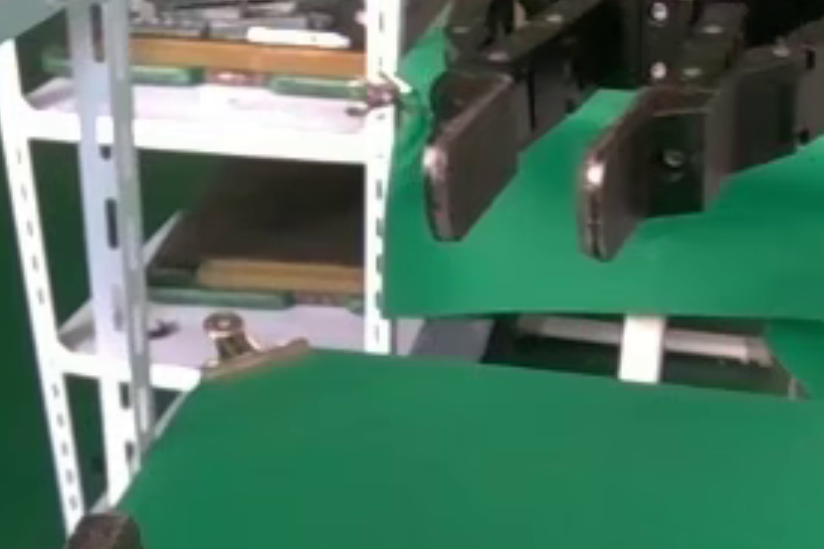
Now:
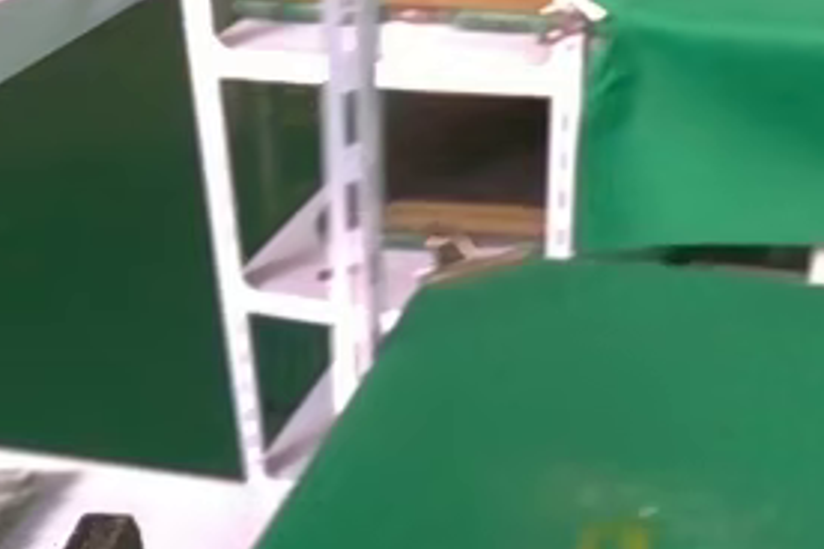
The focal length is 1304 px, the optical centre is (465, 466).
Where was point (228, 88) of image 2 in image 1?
[38, 148]
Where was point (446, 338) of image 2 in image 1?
[220, 439]
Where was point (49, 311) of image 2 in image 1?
out of view
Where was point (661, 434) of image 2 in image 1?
[425, 539]
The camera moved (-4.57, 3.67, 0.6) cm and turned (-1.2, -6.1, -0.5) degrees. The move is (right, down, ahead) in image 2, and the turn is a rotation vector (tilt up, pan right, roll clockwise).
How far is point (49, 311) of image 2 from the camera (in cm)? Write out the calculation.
In image 1: out of view, so can't triangulate
Estimated depth ≈ 208.7 cm
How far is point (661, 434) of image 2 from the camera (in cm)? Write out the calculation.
In image 1: (425, 539)
Lens distortion: small
Without the rotation = (425, 539) rotated by (1.2, 6.1, 0.5) degrees = (563, 512)
Disparity in x = 563 - 661 = -98 px
Pixels from centre = 563 - 465 = 98 px
Depth = (focal length * move right - pixels from centre * move ahead) / disparity = (1304 * (-4.57) - 98 * 0.6) / (-98) = (-5959.28 - 58.8) / (-98) = -6018.08 / (-98) = 61.4 cm
